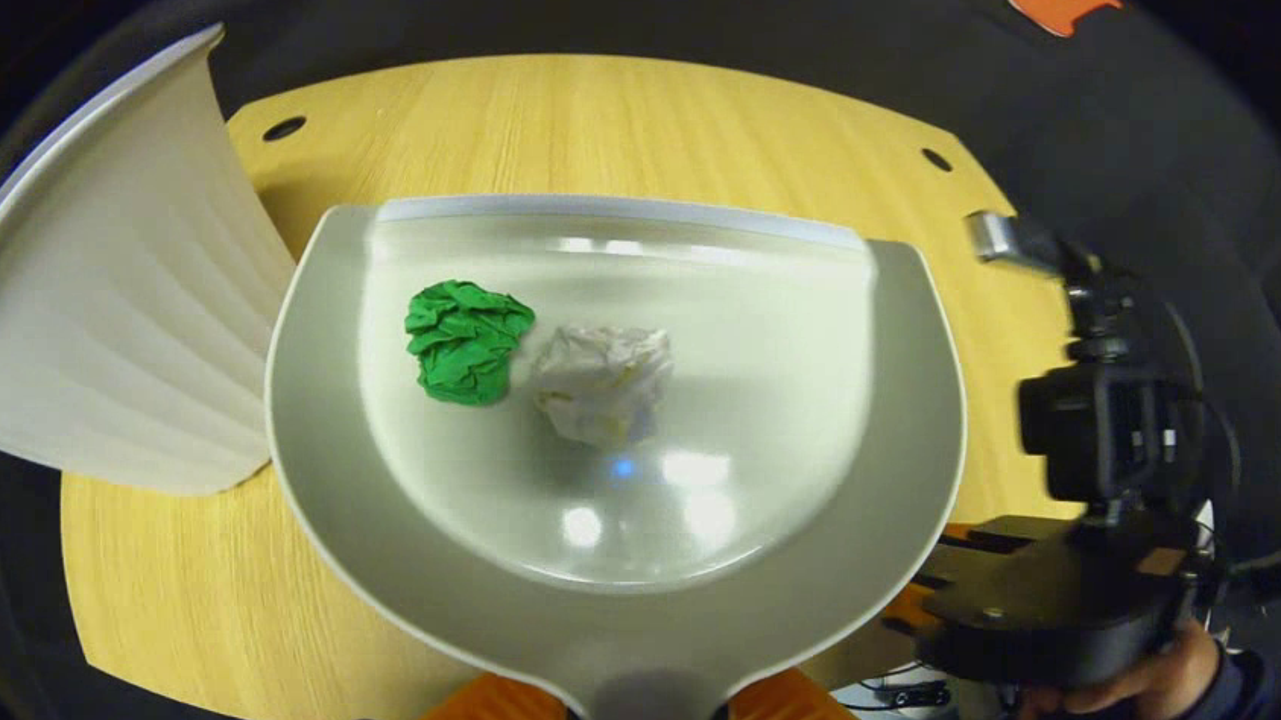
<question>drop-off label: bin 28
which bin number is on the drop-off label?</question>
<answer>bin 28</answer>
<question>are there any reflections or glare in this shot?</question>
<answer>yes, bright glare spots on a shiny surface</answer>
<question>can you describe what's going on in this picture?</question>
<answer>a grey dustpan is held over a light wooden table with a green and a white crumpled paper ball in it. a white bin leans in on the left, and some black mechanical equipment is on the right with part of a person's hand near the bottom. the area around the table is dark.</answer>
<question>Do you know how wide the white crumpled paper ball at pixel <602, 382> is?</question>
<answer>~41 mm</answer>
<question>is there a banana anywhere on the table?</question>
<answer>no, there's no banana in view.</answer>
